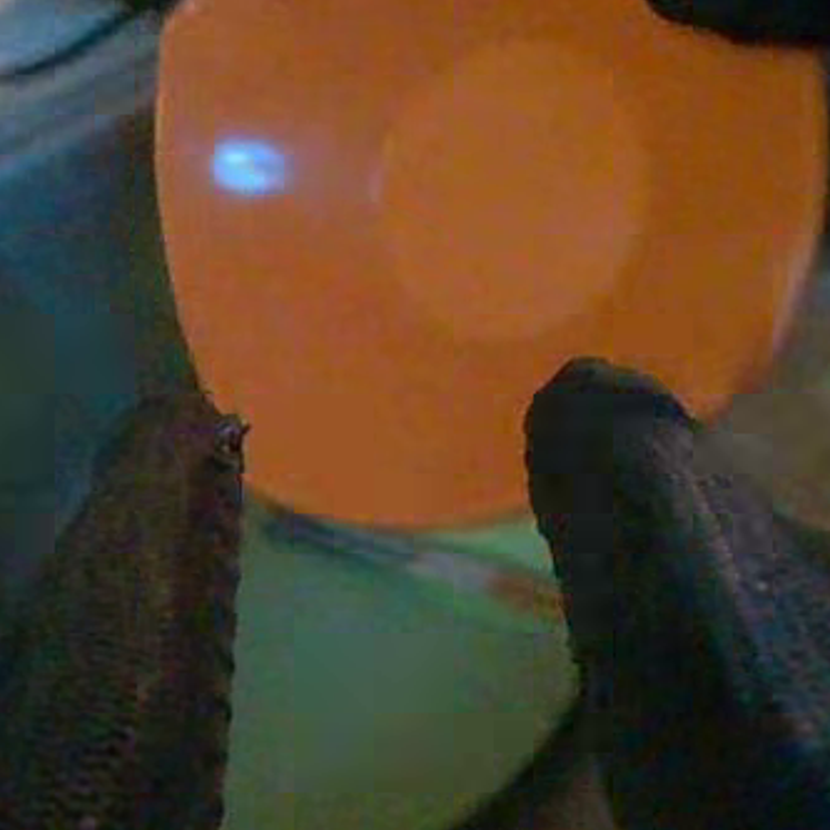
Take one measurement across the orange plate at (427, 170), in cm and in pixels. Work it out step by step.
Physical span ≈ 17.3 cm
Opposite edges: (173, 273), (737, 45)
Apparent span = √((737 - 173)² + (273 - 45)²) = 608 px
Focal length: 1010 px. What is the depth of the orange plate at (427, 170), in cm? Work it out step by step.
Distance from the camera = focal length · physical span / apparent span = 1010 · 17.3 / 608 = 28.7 cm
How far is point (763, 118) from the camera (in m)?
0.22
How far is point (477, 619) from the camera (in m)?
0.36
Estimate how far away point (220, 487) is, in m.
0.09
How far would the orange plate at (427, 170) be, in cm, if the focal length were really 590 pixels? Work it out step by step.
Distance from the camera = focal length · physical span / apparent span = 590 · 17.3 / 608 = 16.8 cm
